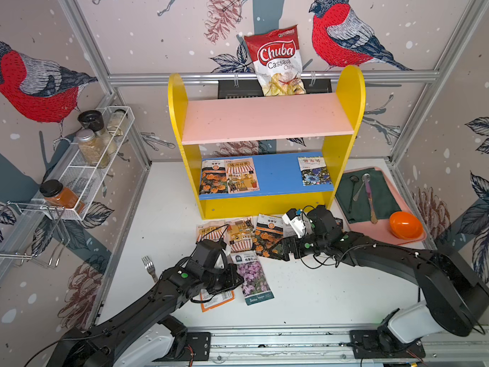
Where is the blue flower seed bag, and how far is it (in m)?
(315, 171), 0.996 m
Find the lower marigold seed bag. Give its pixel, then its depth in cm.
(214, 173), 99.0 cm
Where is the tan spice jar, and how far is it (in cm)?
(91, 145), 72.2 cm
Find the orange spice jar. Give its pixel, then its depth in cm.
(53, 192), 59.8 cm
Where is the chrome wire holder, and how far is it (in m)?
(21, 230), 0.584 m
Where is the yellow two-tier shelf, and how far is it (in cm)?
(245, 158), 103.1 cm
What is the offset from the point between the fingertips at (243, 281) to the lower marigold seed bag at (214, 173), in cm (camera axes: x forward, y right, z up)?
17.3, -12.1, 34.2
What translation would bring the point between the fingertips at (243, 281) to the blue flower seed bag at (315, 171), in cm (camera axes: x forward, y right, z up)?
17.9, 26.5, 35.2
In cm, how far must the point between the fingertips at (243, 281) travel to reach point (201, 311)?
16.0
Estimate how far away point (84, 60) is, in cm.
86.1
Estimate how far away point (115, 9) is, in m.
0.798
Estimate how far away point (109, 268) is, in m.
0.955
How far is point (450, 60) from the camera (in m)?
0.882
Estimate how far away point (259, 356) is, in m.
0.735
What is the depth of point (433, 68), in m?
0.945
